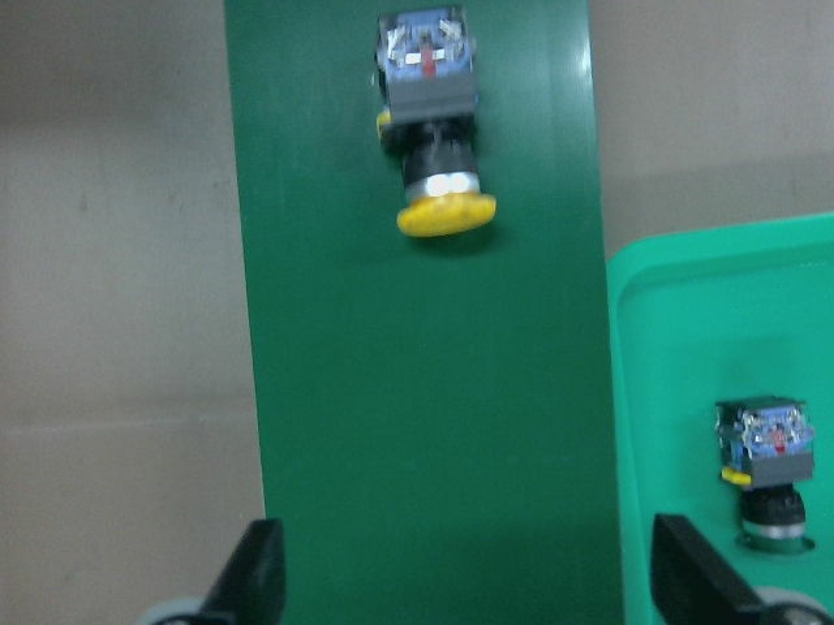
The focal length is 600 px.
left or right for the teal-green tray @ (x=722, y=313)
right
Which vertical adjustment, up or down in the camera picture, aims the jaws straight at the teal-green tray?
up
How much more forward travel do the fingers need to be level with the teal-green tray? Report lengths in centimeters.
16.7 cm
